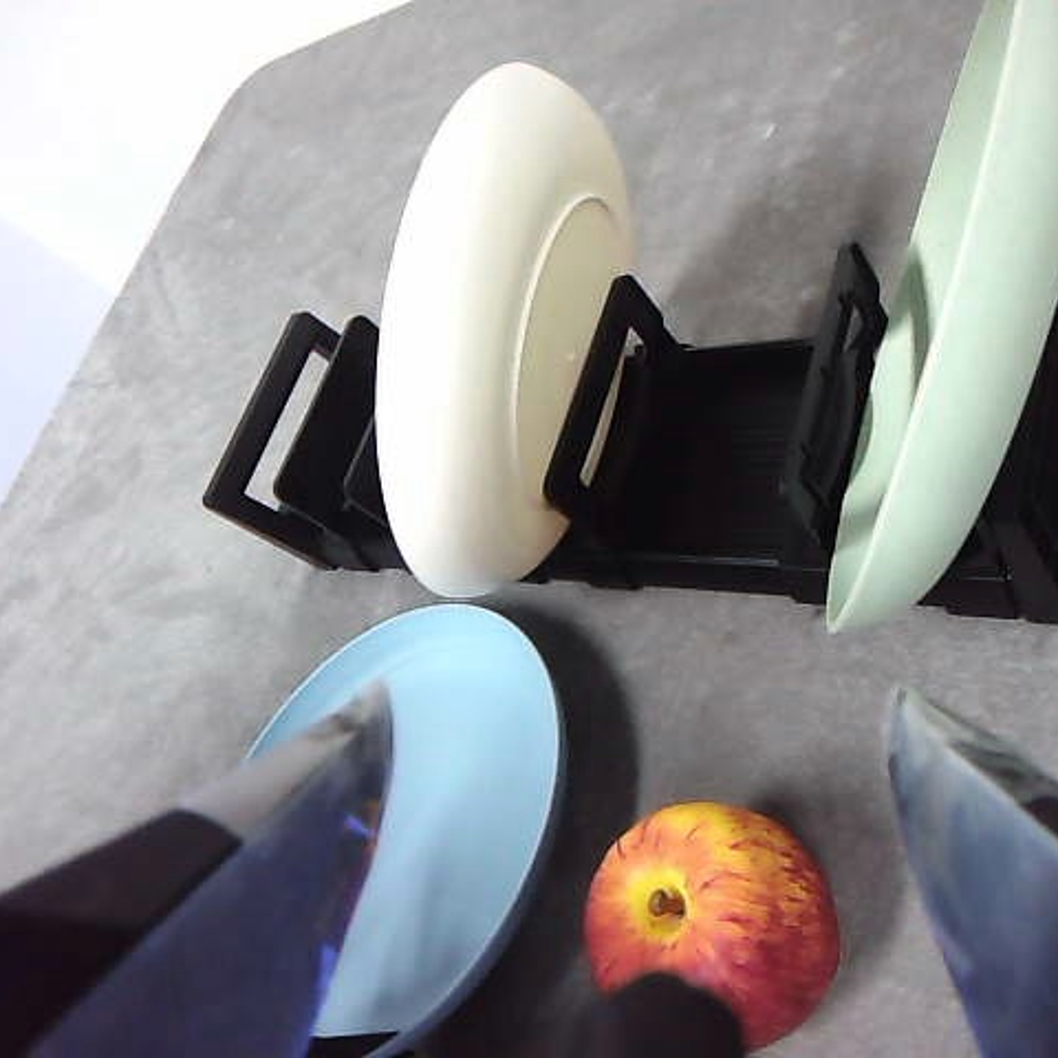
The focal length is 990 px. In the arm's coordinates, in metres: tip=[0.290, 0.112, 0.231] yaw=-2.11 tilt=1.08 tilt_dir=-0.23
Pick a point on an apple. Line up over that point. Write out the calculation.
Apple: pixel (715, 915)
Spot straight below the gripper: (1001, 1008)
Offset right in the picture ≈ -0.061 m
Offset up in the picture ≈ 0.017 m
Picture right, in the arm's axes = (cos(yaw), sin(yaw)) = (cos(-2.11), sin(-2.11)) = (-0.513, -0.858)
Picture up, in the arm's axes = (-sin(yaw), cos(yaw)) = (0.858, -0.513)
Move = offset right × picture right + offset up × picture up = -0.061 × (-0.513, -0.858) + 0.017 × (0.858, -0.513) = (0.046, 0.044) m
Target = tip + move = (0.290, 0.112) + (0.046, 0.044) = (0.336, 0.156) m
Length of the move = √(0.046² + 0.044²) = 0.064 m
Lined up before the move (within 0.02 m)? 0.064 ≥ 0.02, so no
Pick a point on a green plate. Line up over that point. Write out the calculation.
Green plate: pixel (959, 307)
Spot straight below the gripper: (1001, 1008)
Offset right in the picture ≈ 0.050 m, ignoring height (the point only appears left of the landing spot because of the viewpoint)
Offset up in the picture ≈ 0.100 m
Picture right, in the arm's axes = (cos(yaw), sin(yaw)) = (cos(-2.11), sin(-2.11)) = (-0.513, -0.858)
Picture up, in the arm's axes = (-sin(yaw), cos(yaw)) = (0.858, -0.513)
Move = offset right × picture right + offset up × picture up = 0.050 × (-0.513, -0.858) + 0.100 × (0.858, -0.513) = (0.060, -0.094) m
Target = tip + move = (0.290, 0.112) + (0.060, -0.094) = (0.350, 0.018) m
Length of the move = √(0.060² + (-0.094)²) = 0.112 m
Lined up before the move (within 0.02 m)? 0.112 ≥ 0.02, so no
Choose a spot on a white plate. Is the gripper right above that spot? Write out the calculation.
White plate: pixel (499, 331)
Spot straight below the gripper: (1001, 1008)
Offset right in the picture ≈ -0.083 m
Offset up in the picture ≈ 0.173 m
Picture right, in the arm's axes = (cos(yaw), sin(yaw)) = (cos(-2.11), sin(-2.11)) = (-0.513, -0.858)
Picture up, in the arm's axes = (-sin(yaw), cos(yaw)) = (0.858, -0.513)
Move = offset right × picture right + offset up × picture up = -0.083 × (-0.513, -0.858) + 0.173 × (0.858, -0.513) = (0.191, -0.018) m
Target = tip + move = (0.290, 0.112) + (0.191, -0.018) = (0.481, 0.094) m
Length of the move = √(0.191² + (-0.018)²) = 0.192 m
Lined up (within 0.02 m)? 0.192 ≥ 0.02, so no
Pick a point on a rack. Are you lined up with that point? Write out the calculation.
Rack: pixel (693, 474)
Spot straight below the gripper: (1001, 1008)
Offset right in the picture ≈ -0.086 m
Offset up in the picture ≈ 0.219 m
Picture right, in the arm's axes = (cos(yaw), sin(yaw)) = (cos(-2.11), sin(-2.11)) = (-0.513, -0.858)
Picture up, in the arm's axes = (-sin(yaw), cos(yaw)) = (0.858, -0.513)
Move = offset right × picture right + offset up × picture up = -0.086 × (-0.513, -0.858) + 0.219 × (0.858, -0.513) = (0.232, -0.039) m
Target = tip + move = (0.290, 0.112) + (0.232, -0.039) = (0.522, 0.073) m
Length of the move = √(0.232² + (-0.039)²) = 0.235 m
Lined up (within 0.02 m)? 0.235 ≥ 0.02, so no
